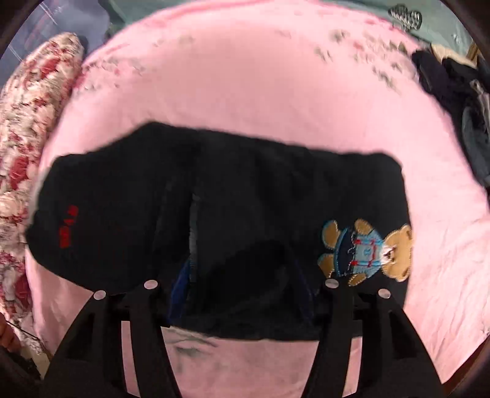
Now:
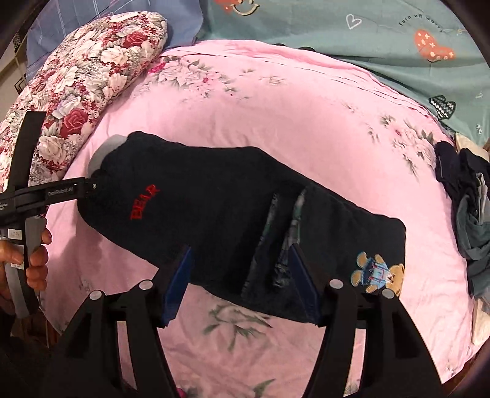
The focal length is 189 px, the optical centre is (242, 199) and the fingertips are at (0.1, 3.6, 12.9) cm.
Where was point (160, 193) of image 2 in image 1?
[80, 212]
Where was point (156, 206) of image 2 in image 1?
[82, 227]
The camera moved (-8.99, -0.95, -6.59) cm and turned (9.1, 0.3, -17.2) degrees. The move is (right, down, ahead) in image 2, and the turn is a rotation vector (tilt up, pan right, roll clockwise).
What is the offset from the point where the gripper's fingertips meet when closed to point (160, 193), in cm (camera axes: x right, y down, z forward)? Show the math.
Match in image 1: (80, 212)
Lens distortion: too large to triangulate
Estimated depth ≈ 21.8 cm
Right of the camera ≈ -10.0 cm
Down from the camera ≈ -0.8 cm
Offset = (right, down, depth) − fingertips = (-10.0, -0.8, 21.8) − (0.1, 3.6, 12.9) = (-10.1, -4.4, 8.9) cm
Between the fingers? no
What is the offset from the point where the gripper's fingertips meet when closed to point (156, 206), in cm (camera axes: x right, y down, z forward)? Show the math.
Match in image 1: (82, 227)
Lens distortion: too large to triangulate
Estimated depth ≈ 21.0 cm
Right of the camera ≈ -10.4 cm
Down from the camera ≈ 0.8 cm
Offset = (right, down, depth) − fingertips = (-10.4, 0.8, 21.0) − (0.1, 3.6, 12.9) = (-10.5, -2.8, 8.1) cm
Between the fingers? no
